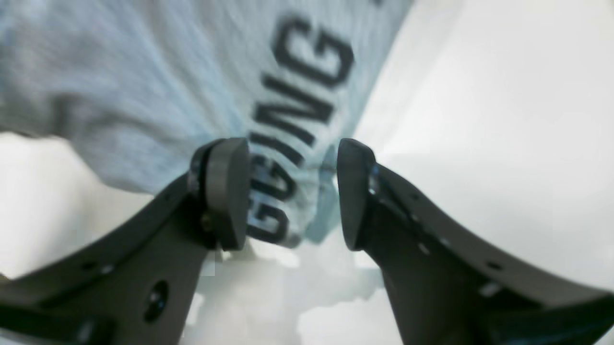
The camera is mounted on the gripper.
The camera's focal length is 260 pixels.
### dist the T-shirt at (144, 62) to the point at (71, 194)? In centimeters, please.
about 8.6 cm

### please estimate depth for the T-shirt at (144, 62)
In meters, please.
about 0.125 m

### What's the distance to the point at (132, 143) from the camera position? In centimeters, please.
about 13.1 cm

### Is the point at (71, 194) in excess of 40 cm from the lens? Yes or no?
no

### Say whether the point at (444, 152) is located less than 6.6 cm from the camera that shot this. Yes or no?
no

